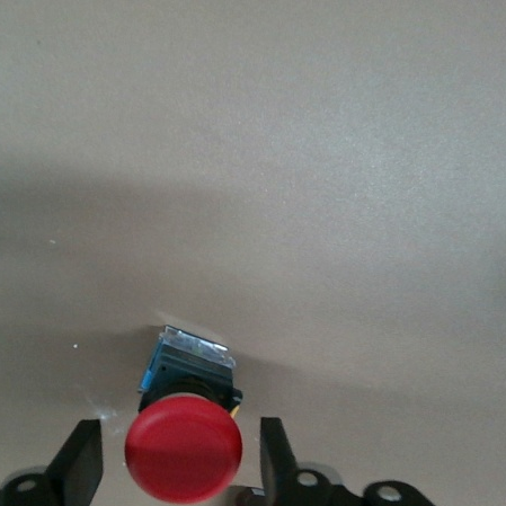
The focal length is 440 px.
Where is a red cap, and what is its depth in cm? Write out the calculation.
Position in the image: (184, 444)
Opposite edges: (125, 449), (241, 449)
Size in pixels = 241 - 125 = 116 px
Physical size ~ 3.7 cm
Distance = focal length * physical size / size in pixels = 440 * 3.7 / 116 = 14.0 cm
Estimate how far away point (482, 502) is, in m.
0.234
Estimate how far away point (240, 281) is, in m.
0.203
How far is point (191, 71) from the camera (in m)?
0.183
